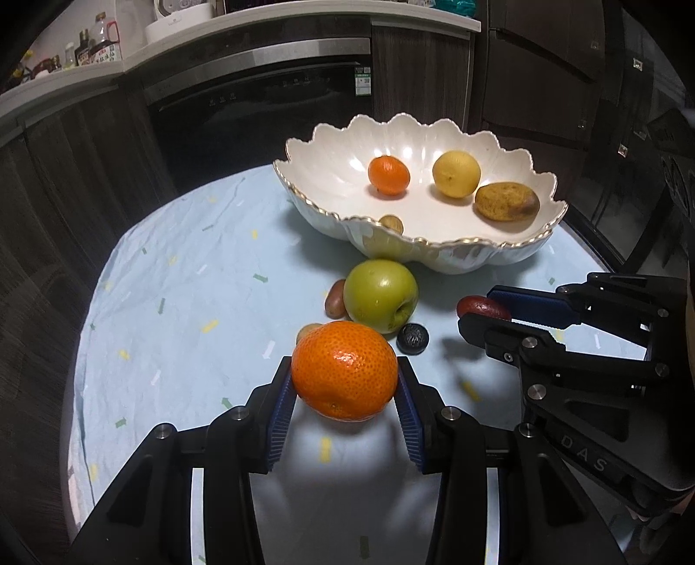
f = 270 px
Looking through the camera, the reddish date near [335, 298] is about 18.8 centimeters away.
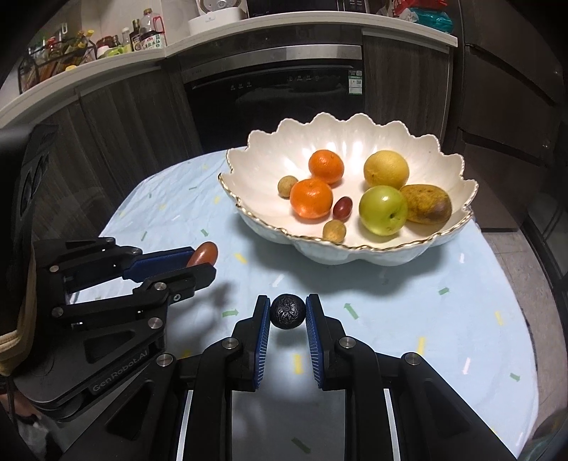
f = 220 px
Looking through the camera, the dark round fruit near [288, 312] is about 11.8 centimeters away.
